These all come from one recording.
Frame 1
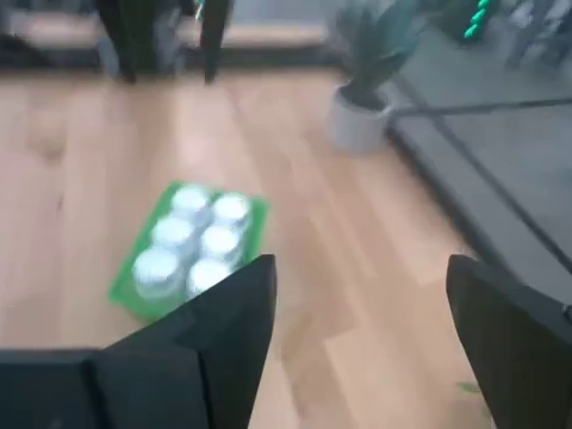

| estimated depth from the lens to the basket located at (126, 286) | 35.1 centimeters. |
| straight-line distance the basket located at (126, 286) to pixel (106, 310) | 6.1 centimeters. |
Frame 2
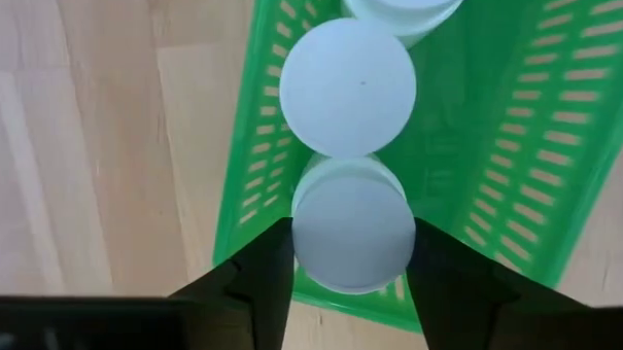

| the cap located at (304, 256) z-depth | 8.9 centimeters. |
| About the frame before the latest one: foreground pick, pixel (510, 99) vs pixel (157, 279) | Pixel (157, 279). |
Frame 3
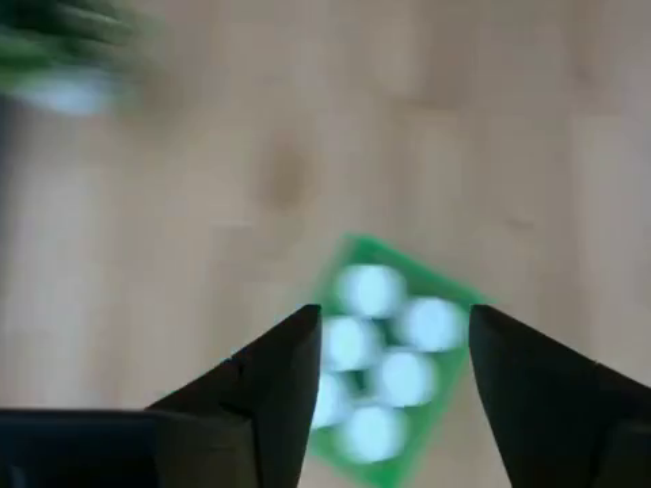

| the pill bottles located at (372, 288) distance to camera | 28.6 centimeters. |
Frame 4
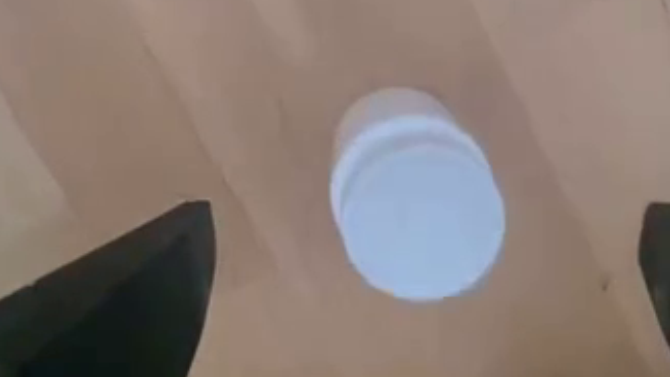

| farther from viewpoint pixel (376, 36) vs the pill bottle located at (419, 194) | Pixel (376, 36). |
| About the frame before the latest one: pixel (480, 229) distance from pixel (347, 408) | 18.4 centimeters. |
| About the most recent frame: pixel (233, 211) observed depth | 22.2 centimeters. |
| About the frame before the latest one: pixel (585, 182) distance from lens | 36.0 centimeters. |
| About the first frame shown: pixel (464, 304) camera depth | 8.9 centimeters. |
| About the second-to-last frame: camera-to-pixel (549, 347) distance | 7.8 centimeters. |
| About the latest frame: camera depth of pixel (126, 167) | 21.7 centimeters. |
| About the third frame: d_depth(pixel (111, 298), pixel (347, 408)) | 9.5 centimeters. |
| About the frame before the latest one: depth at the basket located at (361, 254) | 36.2 centimeters. |
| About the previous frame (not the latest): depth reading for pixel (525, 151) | 36.8 centimeters. |
